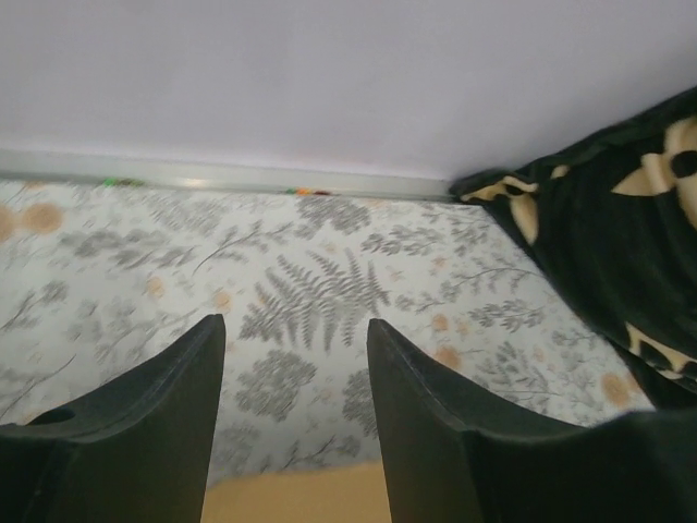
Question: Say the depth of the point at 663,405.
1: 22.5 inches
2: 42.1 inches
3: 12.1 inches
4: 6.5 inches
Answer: 1

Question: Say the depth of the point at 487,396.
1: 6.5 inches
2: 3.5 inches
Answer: 2

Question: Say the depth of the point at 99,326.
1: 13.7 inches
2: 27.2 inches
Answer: 1

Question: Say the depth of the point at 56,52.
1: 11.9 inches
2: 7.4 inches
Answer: 1

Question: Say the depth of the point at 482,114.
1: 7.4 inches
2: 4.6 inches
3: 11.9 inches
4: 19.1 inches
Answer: 4

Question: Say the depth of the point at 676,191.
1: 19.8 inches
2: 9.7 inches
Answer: 1

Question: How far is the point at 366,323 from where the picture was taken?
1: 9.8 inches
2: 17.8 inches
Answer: 2

